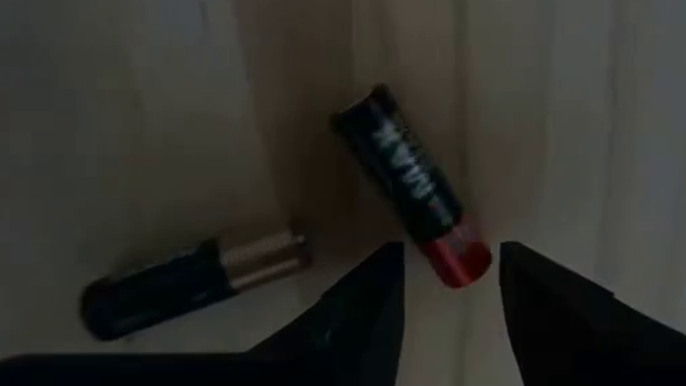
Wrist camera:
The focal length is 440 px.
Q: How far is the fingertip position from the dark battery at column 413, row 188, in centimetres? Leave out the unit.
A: 2.4
